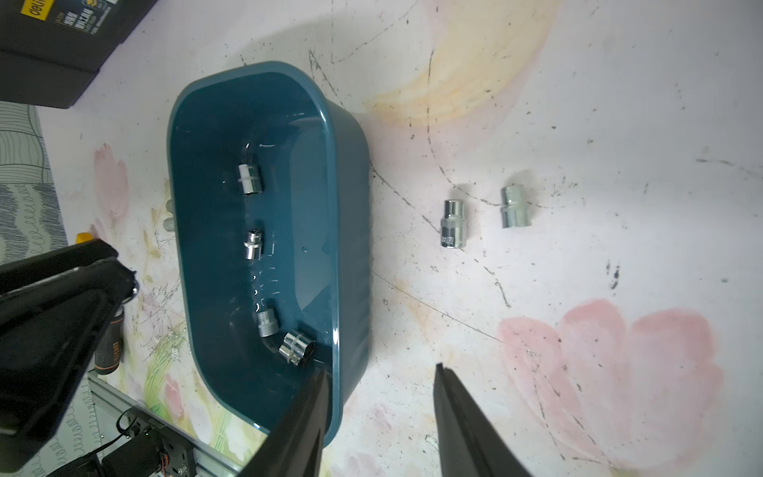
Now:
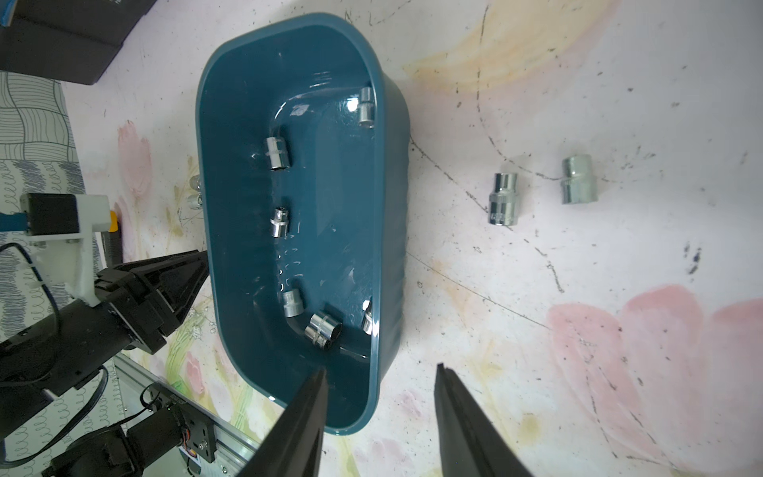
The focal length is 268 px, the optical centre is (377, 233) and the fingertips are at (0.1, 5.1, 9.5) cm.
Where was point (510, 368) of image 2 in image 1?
[469, 379]
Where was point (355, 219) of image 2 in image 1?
[324, 240]
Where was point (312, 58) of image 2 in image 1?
[274, 97]
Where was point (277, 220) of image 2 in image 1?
[250, 243]
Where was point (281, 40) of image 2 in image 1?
[243, 83]
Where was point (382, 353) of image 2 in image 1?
[344, 371]
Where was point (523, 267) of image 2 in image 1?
[474, 284]
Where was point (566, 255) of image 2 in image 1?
[511, 273]
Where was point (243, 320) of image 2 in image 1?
[219, 342]
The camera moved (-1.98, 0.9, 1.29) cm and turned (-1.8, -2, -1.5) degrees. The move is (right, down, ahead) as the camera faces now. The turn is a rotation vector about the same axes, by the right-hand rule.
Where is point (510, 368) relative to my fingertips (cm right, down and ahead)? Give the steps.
Same point in image 1: (469, 379)
Lens distortion: small
Without the rotation = (469, 379) rotated by (1.8, 2, 1.5) degrees = (474, 372)
Parallax in x = 474 - 510 = -36 px
Pixels from centre = 474 - 377 = 97 px
Depth = (focal length * move right - pixels from centre * move ahead) / parallax = (268 * (-1.98) - 97 * 1.29) / (-36) = (-530.64 - 125.13) / (-36) = -655.77 / (-36) = 18.2 cm
Right of the camera: about 9.1 cm
Down from the camera: about 8.5 cm
From the fingertips = (right, down, depth) - fingertips = (9.1, 8.5, 18.2) - (0.1, 5.1, 9.5) = (9.0, 3.4, 8.7) cm
Would closing now pinch that exact spot? no
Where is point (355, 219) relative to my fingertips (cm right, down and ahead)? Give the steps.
Same point in image 1: (324, 240)
Lens distortion: small
Without the rotation = (324, 240) rotated by (1.8, 2, 1.5) degrees = (334, 230)
Parallax in x = 334 - 355 = -21 px
Pixels from centre = 334 - 377 = -43 px
Depth = (focal length * move right - pixels from centre * move ahead) / parallax = (268 * (-1.98) - (-43) * 1.29) / (-21) = (-530.64 - (-55.47)) / (-21) = -475.17 / (-21) = 22.6 cm
Right of the camera = (x - centre x) * depth / focal length = (355 - 377) * 22.6 / 268 = -1.9 cm
Down from the camera = (y - centre y) * depth / focal length = (219 - 233) * 22.6 / 268 = -1.2 cm
From the fingertips = (right, down, depth) - fingertips = (-1.9, -1.2, 22.6) - (0.1, 5.1, 9.5) = (-2.0, -6.3, 13.1) cm
Would closing now pinch that exact spot? no
